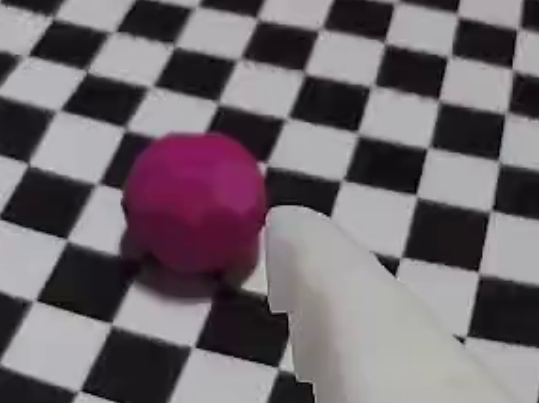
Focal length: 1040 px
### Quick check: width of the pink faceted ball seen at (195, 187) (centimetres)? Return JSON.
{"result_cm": 3.2}

